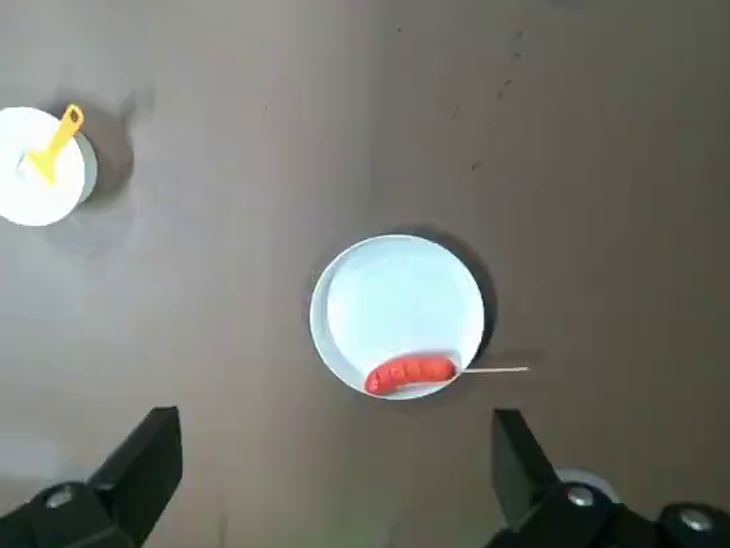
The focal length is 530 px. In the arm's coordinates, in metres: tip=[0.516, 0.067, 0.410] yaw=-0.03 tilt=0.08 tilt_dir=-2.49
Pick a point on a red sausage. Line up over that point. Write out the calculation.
Red sausage: at (409, 373)
Where the gripper would land: (385, 217)
Offset right in the image ≈ 0.026 m
Offset up in the image ≈ -0.162 m
Image right, in the arm's axes = (cos(yaw), sin(yaw)) = (cos(-0.03), sin(-0.03)) = (1.000, -0.030)
Image up, in the arm's axes = (-sin(yaw), cos(yaw)) = (0.030, 1.000)
Move = offset right · image right + offset up · image up = 0.026 · (1.000, -0.030) + (-0.162) · (0.030, 1.000) = (0.021, -0.163) m
New position = tip + move = (0.516, 0.067) + (0.021, -0.163) = (0.537, -0.096) m
Length of the move = √(0.021² + (-0.163)²) = 0.164 m
Already lined up (within 0.02 m)? 0.164 ≥ 0.02, so no
